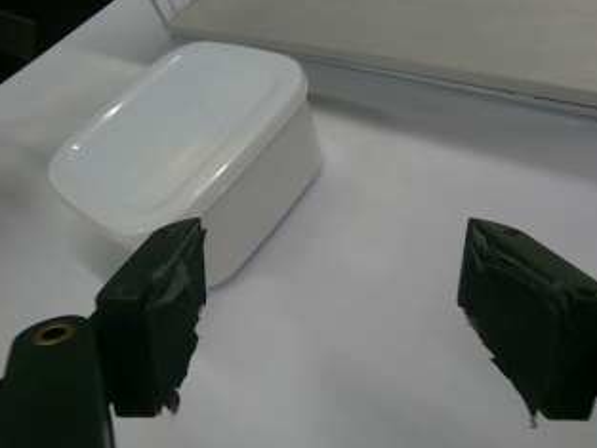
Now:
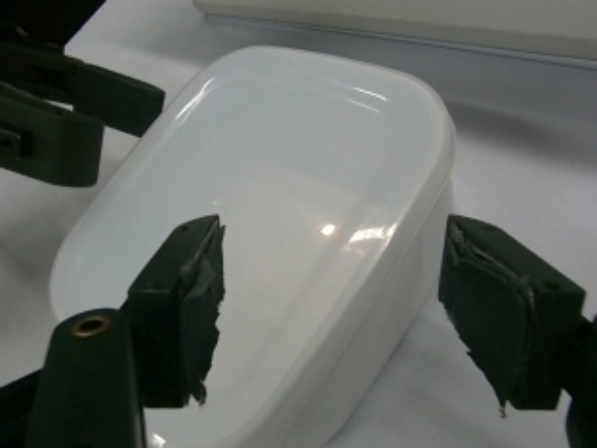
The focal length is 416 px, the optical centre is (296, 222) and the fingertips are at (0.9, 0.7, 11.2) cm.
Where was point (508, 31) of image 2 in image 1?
[355, 52]
